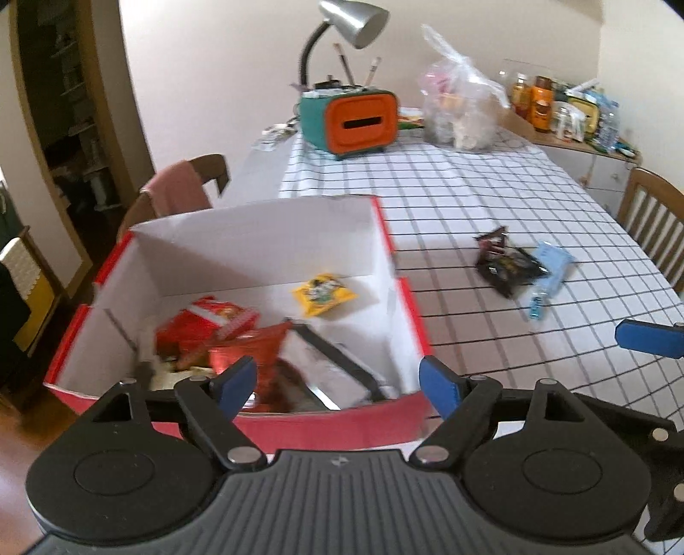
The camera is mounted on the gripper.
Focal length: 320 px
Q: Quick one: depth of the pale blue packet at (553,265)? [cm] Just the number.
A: 35.3
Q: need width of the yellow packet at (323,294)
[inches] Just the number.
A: 2.0
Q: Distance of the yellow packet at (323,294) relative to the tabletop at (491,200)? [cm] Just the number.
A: 37.6
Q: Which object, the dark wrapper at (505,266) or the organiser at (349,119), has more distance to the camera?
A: organiser
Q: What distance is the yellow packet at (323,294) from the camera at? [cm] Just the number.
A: 33.3
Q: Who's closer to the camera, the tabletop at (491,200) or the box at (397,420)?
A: box
